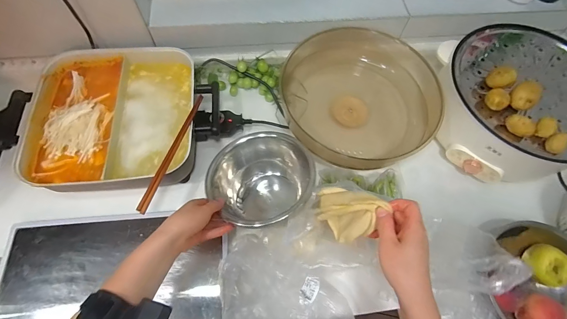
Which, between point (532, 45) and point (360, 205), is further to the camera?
point (532, 45)

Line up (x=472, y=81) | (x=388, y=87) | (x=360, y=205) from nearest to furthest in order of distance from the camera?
(x=360, y=205)
(x=472, y=81)
(x=388, y=87)

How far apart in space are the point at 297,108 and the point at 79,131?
17.82 inches

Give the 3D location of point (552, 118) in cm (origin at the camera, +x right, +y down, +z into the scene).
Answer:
(51.8, -7.9, 55.1)

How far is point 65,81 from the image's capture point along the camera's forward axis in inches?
24.60

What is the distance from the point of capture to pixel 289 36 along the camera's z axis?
26.89 inches

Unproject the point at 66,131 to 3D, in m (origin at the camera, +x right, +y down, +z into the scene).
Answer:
(-0.420, -0.053, 0.553)

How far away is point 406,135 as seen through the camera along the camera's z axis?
66.2 cm

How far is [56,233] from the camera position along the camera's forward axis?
544 millimetres

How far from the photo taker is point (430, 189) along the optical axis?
64.6 cm

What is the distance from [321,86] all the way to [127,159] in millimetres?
473

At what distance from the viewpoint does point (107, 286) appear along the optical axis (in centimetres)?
33.1

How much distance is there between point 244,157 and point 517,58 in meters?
0.642

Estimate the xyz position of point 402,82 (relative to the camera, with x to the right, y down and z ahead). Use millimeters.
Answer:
(294, -189, 707)

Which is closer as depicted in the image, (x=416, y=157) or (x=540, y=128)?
(x=540, y=128)

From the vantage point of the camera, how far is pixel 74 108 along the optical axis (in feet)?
1.878

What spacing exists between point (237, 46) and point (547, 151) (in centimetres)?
69.0

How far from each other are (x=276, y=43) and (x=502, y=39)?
1.681 feet

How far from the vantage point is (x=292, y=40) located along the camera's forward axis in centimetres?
68.9

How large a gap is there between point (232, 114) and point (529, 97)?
584 mm

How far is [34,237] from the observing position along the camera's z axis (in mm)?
543

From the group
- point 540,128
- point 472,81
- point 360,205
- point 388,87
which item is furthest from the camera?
point 388,87
